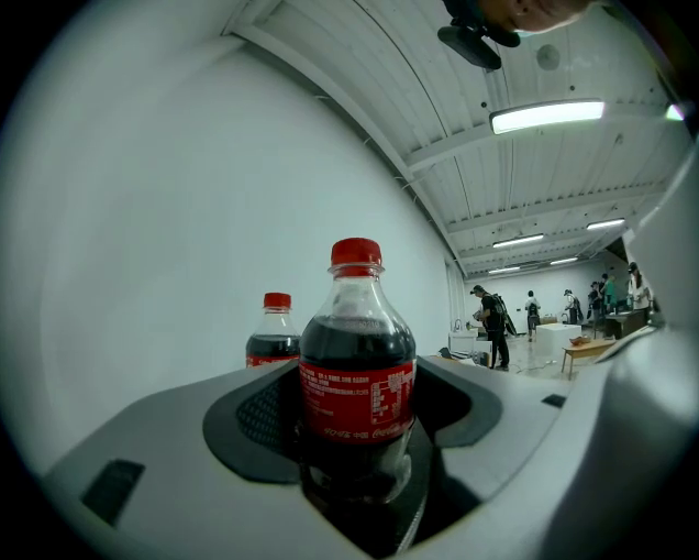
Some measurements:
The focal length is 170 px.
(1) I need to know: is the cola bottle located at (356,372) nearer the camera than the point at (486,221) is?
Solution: yep
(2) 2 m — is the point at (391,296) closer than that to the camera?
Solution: yep
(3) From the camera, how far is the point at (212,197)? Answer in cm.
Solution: 42.9
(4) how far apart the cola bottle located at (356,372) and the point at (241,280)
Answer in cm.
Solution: 56.4
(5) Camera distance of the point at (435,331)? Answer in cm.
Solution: 205.0
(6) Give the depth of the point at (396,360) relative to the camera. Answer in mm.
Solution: 61
